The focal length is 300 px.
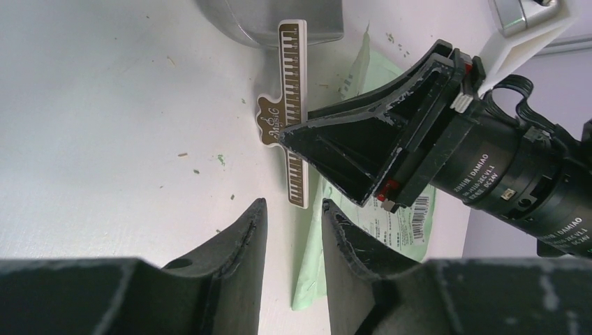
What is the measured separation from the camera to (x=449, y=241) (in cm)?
64.4

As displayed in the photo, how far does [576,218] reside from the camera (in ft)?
0.526

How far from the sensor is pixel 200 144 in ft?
0.710

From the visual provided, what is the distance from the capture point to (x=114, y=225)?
18.2cm

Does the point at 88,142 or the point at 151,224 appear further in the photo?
the point at 151,224

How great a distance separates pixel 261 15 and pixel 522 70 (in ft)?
2.780

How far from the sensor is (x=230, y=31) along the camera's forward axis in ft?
0.654

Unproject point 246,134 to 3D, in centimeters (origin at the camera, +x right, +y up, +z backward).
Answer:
(-4.2, 2.8, -24.5)

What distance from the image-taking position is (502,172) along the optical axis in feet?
0.545

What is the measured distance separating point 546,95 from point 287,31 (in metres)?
0.835

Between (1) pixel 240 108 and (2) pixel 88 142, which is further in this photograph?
(1) pixel 240 108

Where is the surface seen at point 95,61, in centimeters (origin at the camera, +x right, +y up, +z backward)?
(-11.4, 6.0, -16.7)

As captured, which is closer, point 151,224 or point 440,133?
point 440,133

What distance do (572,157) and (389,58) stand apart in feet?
0.886

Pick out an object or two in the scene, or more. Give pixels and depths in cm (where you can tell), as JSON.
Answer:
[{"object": "piano-key printed clip", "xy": [290, 105], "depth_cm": 22.4}, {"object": "scoop", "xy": [278, 17]}, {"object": "bag", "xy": [378, 210]}]

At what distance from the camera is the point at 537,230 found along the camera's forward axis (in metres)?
0.172

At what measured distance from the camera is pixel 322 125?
0.659 feet

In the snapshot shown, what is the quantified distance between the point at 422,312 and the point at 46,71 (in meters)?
0.197
